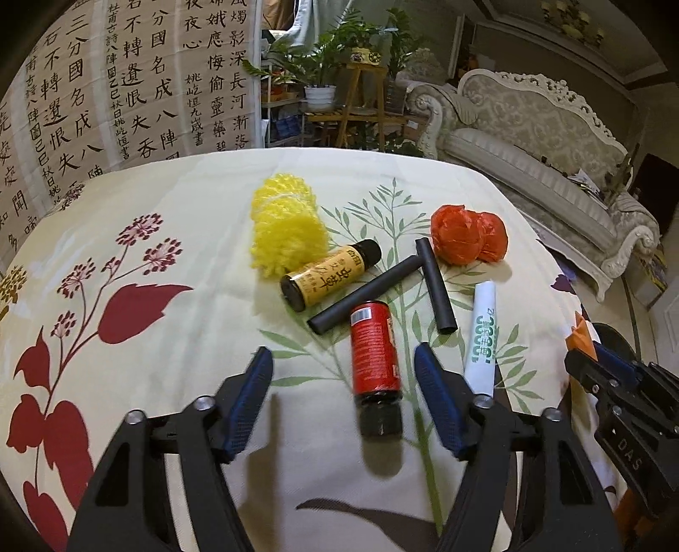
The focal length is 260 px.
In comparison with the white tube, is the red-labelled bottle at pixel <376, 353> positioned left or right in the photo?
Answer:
Left.
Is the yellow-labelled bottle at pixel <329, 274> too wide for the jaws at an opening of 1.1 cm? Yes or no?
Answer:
Yes.
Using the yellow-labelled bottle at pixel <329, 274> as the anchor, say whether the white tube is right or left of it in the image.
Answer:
Right.
